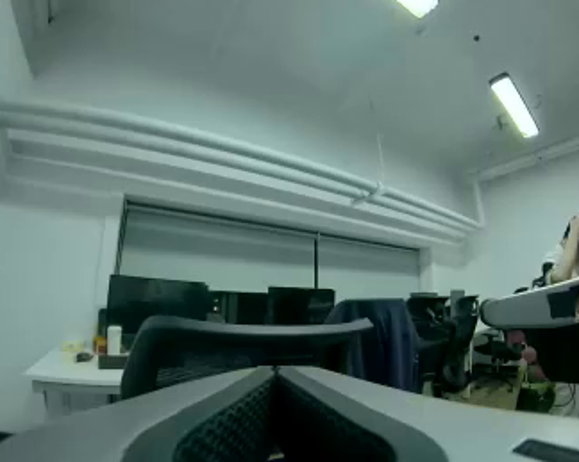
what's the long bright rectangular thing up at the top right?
It's a ceiling light that's switched on.

How distant is the white desk seen at [75, 371] from pixel [445, 193] in metres? No need to be exact.
About 4.2 metres.

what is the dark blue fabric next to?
It's next to the black mesh chair back, on its right.

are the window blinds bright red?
no, they're pale grey-white

Could you work out the distance between pixel [292, 195] and pixel [224, 275] in metres? No need to be exact.
About 0.9 metres.

